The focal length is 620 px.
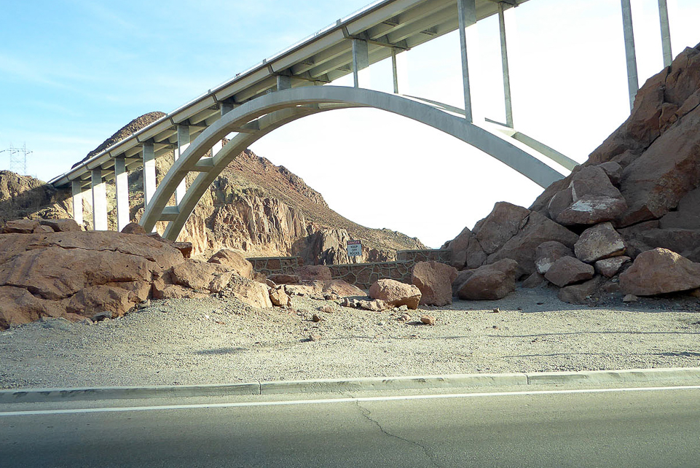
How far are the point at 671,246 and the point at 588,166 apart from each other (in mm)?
2840

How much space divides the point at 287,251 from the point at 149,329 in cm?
5608

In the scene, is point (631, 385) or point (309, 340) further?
point (309, 340)

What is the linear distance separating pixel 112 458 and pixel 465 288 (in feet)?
33.5

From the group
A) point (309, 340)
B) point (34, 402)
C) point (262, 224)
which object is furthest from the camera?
point (262, 224)

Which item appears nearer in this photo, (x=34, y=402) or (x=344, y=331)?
(x=34, y=402)

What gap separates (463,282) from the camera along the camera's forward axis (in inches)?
544

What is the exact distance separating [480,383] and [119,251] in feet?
23.4

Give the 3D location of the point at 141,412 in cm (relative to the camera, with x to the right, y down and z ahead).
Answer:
(-184, 158, 548)

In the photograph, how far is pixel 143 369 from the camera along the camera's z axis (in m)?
7.49

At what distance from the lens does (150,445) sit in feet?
14.7

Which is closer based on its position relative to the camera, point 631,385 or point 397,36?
point 631,385

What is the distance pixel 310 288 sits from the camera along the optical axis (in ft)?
44.4

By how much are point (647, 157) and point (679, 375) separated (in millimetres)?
8449

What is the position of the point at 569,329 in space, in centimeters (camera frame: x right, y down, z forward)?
(349, 151, 974)

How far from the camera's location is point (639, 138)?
1492 centimetres

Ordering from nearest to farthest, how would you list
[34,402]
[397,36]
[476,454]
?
[476,454] → [34,402] → [397,36]

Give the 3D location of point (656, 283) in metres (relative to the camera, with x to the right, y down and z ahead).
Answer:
(5.61, 0.90, 11.22)

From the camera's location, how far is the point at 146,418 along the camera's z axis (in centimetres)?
528

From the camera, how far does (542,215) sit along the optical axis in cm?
1468

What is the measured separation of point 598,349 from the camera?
8113mm

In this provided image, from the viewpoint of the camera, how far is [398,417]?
5184 mm

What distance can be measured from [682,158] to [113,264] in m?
11.5
